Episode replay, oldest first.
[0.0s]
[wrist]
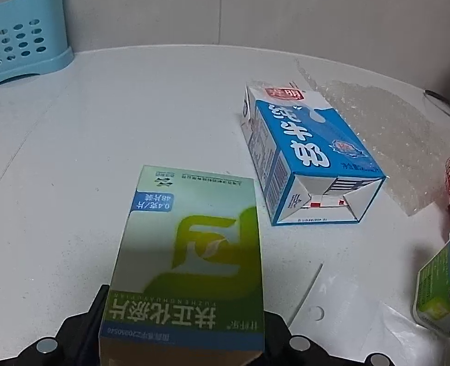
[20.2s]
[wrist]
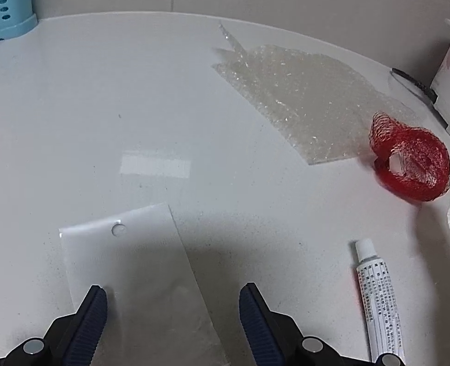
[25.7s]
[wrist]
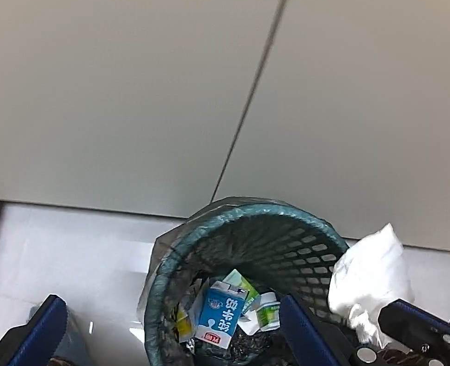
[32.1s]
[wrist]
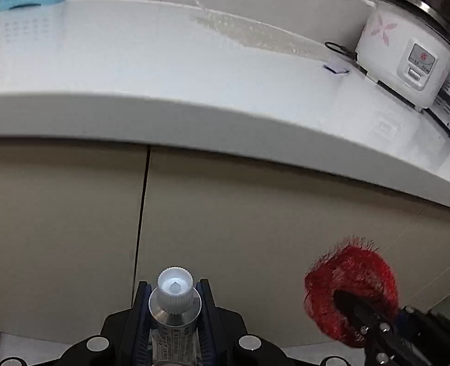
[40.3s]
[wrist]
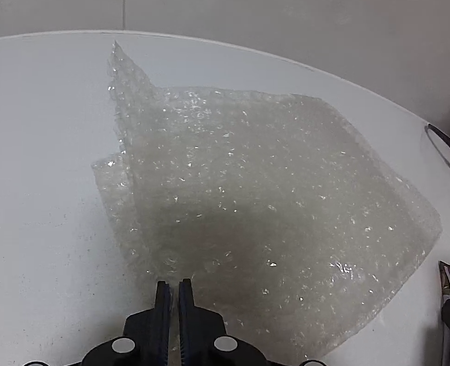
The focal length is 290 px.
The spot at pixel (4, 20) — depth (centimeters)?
about 24.0 centimeters
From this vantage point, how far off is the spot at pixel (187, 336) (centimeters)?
about 7.9 centimeters
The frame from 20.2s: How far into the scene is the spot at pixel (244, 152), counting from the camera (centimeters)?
about 19.7 centimeters
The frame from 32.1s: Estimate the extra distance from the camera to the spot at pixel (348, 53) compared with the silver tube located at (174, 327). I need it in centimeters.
about 51.4 centimeters
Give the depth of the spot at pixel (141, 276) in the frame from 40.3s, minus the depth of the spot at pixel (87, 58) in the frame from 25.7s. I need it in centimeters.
-3.7 centimeters
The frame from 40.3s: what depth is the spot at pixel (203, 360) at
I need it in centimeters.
about 6.9 centimeters
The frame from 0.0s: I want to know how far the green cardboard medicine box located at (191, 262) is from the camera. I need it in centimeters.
about 8.5 centimeters
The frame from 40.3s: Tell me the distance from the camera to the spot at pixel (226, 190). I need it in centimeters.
about 16.9 centimeters
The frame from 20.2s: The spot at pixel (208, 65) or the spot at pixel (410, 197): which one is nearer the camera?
the spot at pixel (410, 197)
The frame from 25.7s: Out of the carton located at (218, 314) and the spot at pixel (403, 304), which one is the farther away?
the carton located at (218, 314)
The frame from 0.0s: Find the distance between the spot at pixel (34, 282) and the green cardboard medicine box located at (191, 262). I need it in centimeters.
about 9.8 centimeters
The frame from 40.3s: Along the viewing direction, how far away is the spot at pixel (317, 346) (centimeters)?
about 12.3 centimeters
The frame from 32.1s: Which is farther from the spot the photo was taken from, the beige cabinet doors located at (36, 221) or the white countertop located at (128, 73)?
the beige cabinet doors
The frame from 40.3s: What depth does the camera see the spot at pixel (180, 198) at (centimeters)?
about 15.8 centimeters
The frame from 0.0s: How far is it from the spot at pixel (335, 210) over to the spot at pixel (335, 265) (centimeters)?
about 3.4 centimeters
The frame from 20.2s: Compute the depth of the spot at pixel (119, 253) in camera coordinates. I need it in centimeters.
about 12.9 centimeters
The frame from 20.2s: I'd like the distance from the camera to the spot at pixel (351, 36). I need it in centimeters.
about 44.6 centimeters
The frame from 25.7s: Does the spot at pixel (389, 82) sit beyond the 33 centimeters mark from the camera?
no
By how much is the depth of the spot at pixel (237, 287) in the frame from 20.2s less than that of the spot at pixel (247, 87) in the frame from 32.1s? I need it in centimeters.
10.3 centimeters
